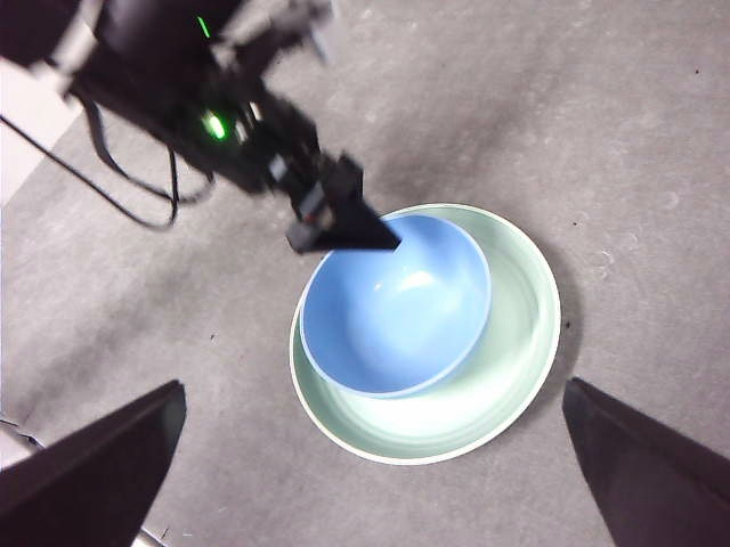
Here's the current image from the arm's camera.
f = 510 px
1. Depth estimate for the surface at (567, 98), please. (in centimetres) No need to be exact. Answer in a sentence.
Seen from the camera, the surface at (567, 98) lies at a depth of 45 centimetres.
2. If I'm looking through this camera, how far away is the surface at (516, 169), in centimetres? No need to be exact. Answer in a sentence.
Along the camera's viewing axis, the surface at (516, 169) is 43 centimetres out.
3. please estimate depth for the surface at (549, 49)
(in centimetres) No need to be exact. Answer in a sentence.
The surface at (549, 49) sits 48 centimetres from the camera.
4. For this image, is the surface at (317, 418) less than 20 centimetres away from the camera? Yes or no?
No.
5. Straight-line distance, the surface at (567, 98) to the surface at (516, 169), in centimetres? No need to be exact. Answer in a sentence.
The real-world distance between the surface at (567, 98) and the surface at (516, 169) is approximately 8 centimetres.
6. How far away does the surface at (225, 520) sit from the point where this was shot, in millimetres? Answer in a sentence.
From where the picture was taken, the surface at (225, 520) is about 373 millimetres away.
